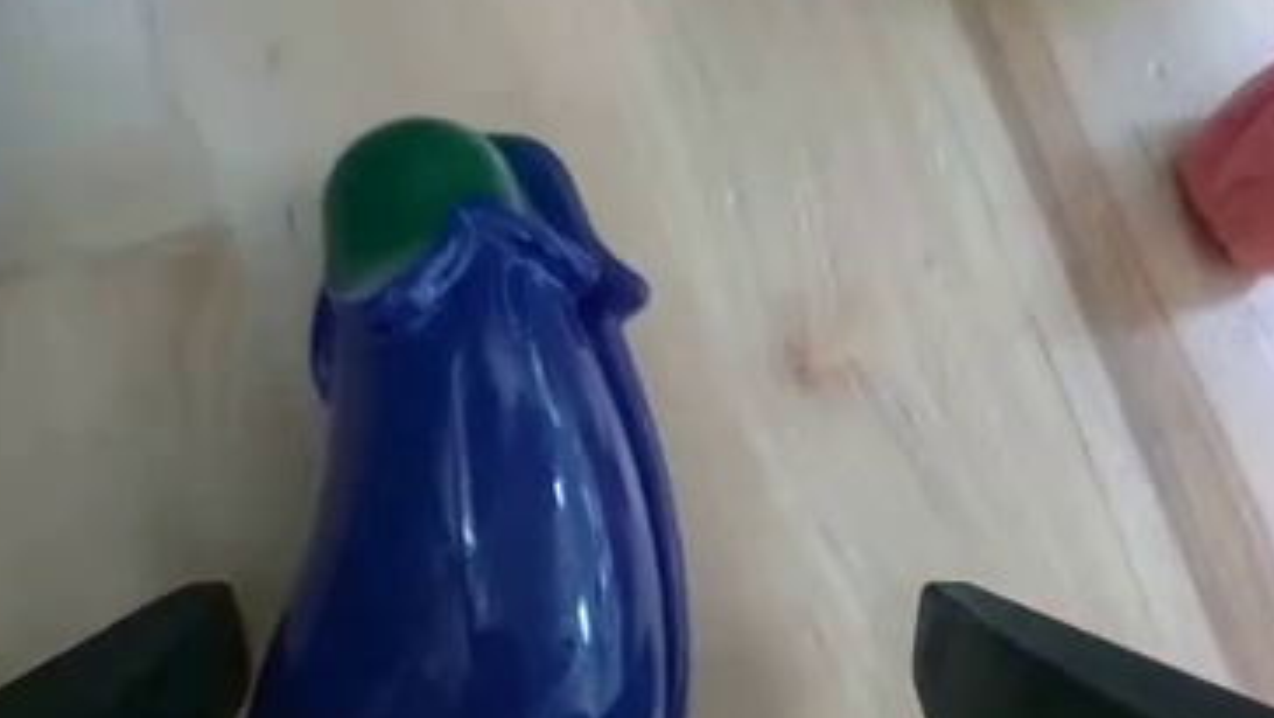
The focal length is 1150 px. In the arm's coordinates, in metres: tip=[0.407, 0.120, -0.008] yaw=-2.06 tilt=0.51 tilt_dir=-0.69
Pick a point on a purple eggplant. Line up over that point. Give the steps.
Purple eggplant: at (463, 635)
Going straight down, the gripper lands at: (608, 633)
Gap right in the picture ≈ -0.016 m
Gap up in the picture ≈ 0.000 m
Picture right, in the arm's axes = (cos(yaw), sin(yaw)) = (cos(-2.06), sin(-2.06)) = (-0.470, -0.883)
Picture up, in the arm's axes = (-sin(yaw), cos(yaw)) = (0.883, -0.470)
Move = gap right × picture right + gap up × picture up = -0.016 × (-0.470, -0.883) + 0.000 × (0.883, -0.470) = (0.008, 0.014) m
Target = tip + move = (0.407, 0.120) + (0.008, 0.014) = (0.415, 0.134) m
Distance to move = √(0.008² + 0.014²) = 0.016 m
Lined up before the move (within 0.02 m)? 0.016 < 0.02, so yes
